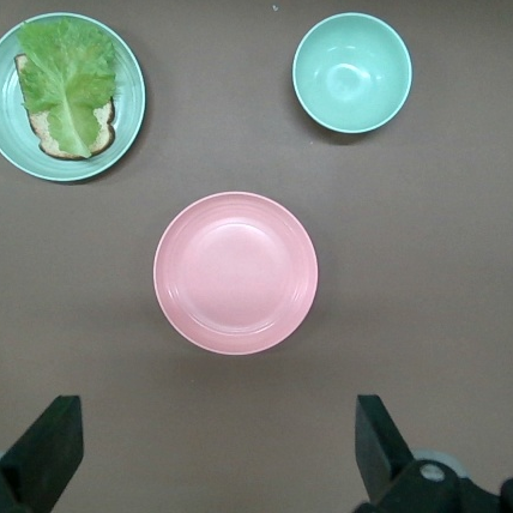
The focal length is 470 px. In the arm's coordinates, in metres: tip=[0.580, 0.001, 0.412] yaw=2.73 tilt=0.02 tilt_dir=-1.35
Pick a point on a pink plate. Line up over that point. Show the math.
Pink plate: at (236, 272)
Spot straight below the gripper: (245, 256)
Gap right in the image ~ -0.011 m
Gap up in the image ~ -0.020 m
Image right, in the arm's axes = (cos(yaw), sin(yaw)) = (cos(2.73), sin(2.73)) = (-0.916, 0.400)
Image up, in the arm's axes = (-sin(yaw), cos(yaw)) = (-0.400, -0.916)
Move = gap right * image right + gap up * image up = -0.011 * (-0.916, 0.400) + (-0.020) * (-0.400, -0.916) = (0.018, 0.014) m
Target = tip + move = (0.580, 0.001) + (0.018, 0.014) = (0.598, 0.015) m
Distance to move = sqrt(0.018**2 + 0.014**2) = 0.023 m
Lined up before the move (within 0.02 m)? 0.023 >= 0.02, so no
